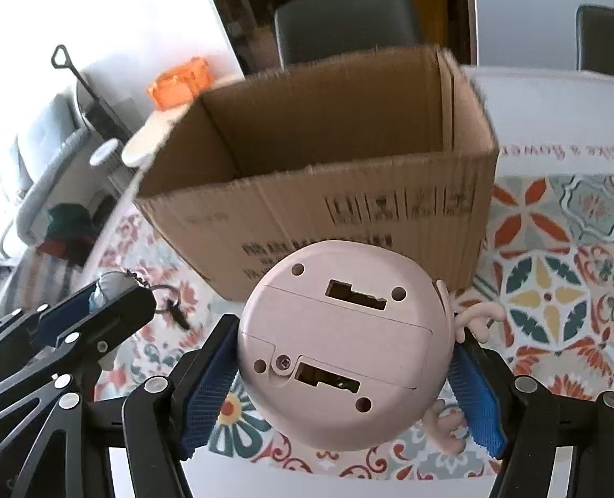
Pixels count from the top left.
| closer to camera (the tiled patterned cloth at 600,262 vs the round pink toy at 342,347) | round pink toy |
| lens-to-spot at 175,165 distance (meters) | 0.254 |
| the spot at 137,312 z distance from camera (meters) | 0.135 |
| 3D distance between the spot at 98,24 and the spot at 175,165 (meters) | 1.838 |
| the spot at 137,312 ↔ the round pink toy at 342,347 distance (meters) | 0.099 |
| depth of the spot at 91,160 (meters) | 1.320 |
